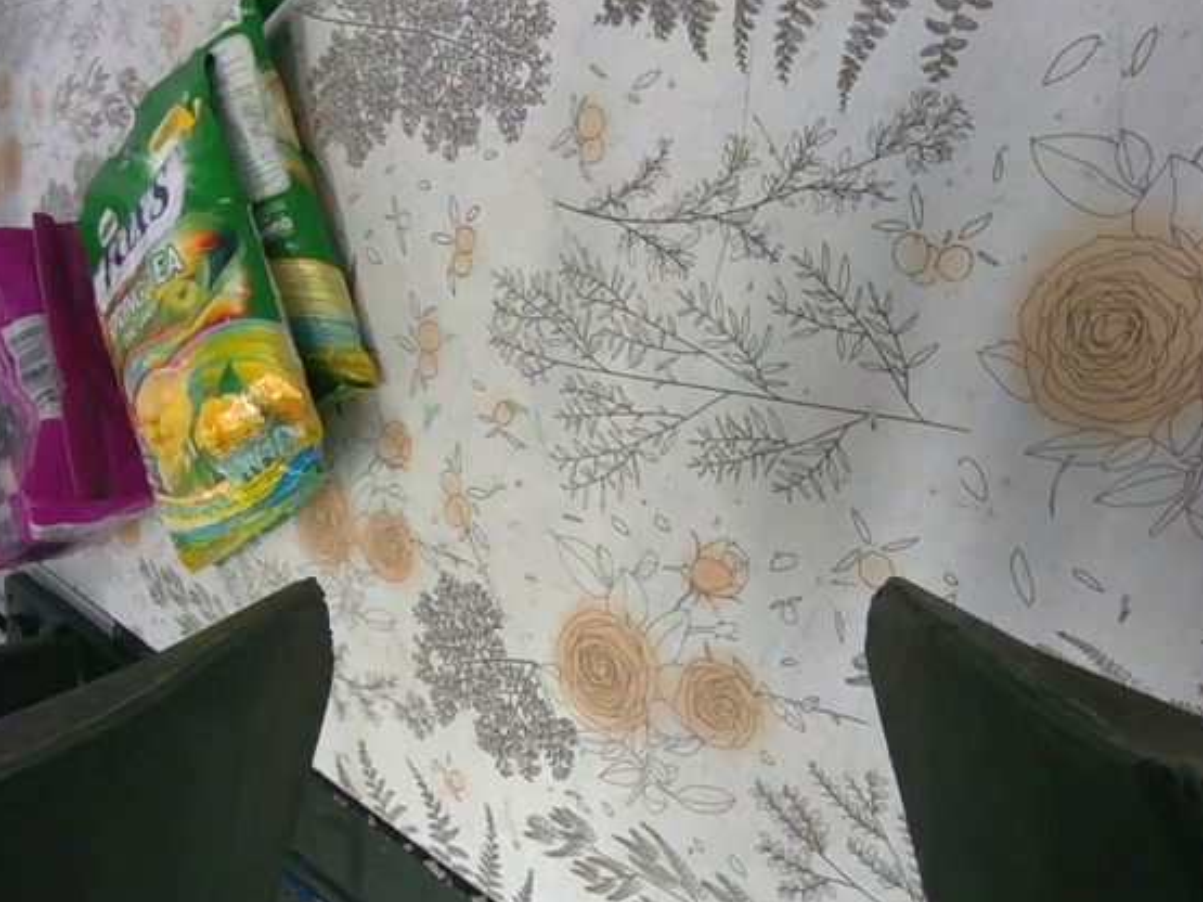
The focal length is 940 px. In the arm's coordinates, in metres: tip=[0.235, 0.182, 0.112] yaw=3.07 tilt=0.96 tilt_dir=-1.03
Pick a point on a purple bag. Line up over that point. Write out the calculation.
Purple bag: at (29, 434)
Spot straight below the gripper: (877, 509)
Error right in the picture ≈ -0.358 m
Error up in the picture ≈ 0.005 m
Picture right, in the arm's axes = (cos(yaw), sin(yaw)) = (cos(3.07), sin(3.07)) = (-0.997, 0.072)
Picture up, in the arm's axes = (-sin(yaw), cos(yaw)) = (-0.072, -0.997)
Move = error right * picture right + error up * picture up = -0.358 * (-0.997, 0.072) + 0.005 * (-0.072, -0.997) = (0.357, -0.031) m
Target = tip + move = (0.235, 0.182) + (0.357, -0.031) = (0.592, 0.151) m
Distance to move = sqrt(0.357^2 + (-0.031)^2) = 0.358 m
Lined up already (within 0.02 m)? 0.358 >= 0.02, so no
